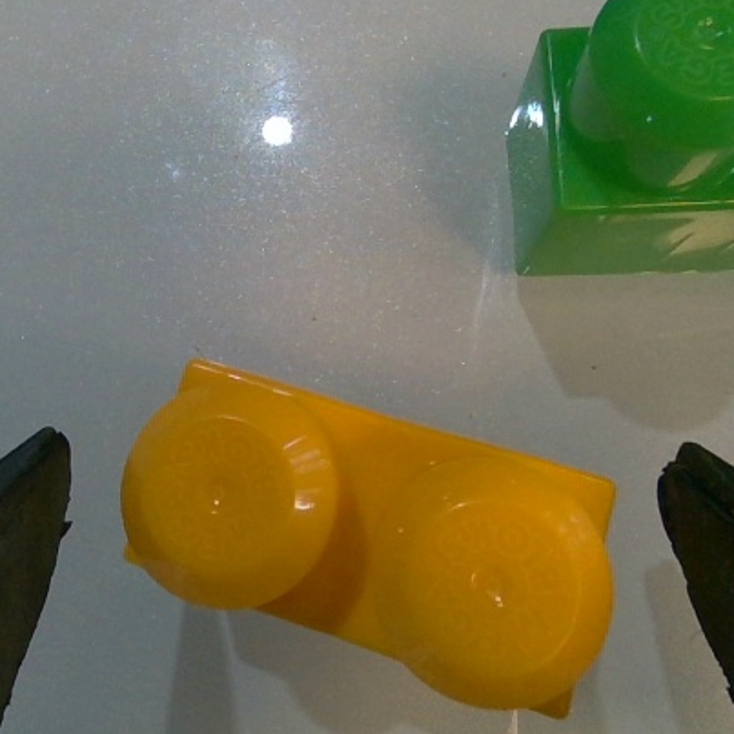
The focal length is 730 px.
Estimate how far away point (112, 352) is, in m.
0.155
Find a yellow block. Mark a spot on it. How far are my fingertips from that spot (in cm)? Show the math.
Where the fingertips would meet: at (360, 460), depth ≈ 10.2 cm
Yellow block: at (345, 525), depth ≈ 9.4 cm
Ahead = object depth - fingertip depth = 9.4 - 10.2 = -0.8 cm
Right of the fingertips ≈ -0.3 cm
Down from the fingertips ≈ 0.7 cm
Distance = sqrt(ahead^2 + right^2 + down^2) = sqrt((-0.8)^2 + (-0.3)^2 + 0.7^2) = 1.1 cm
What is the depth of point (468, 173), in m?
0.153
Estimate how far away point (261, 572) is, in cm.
8.3
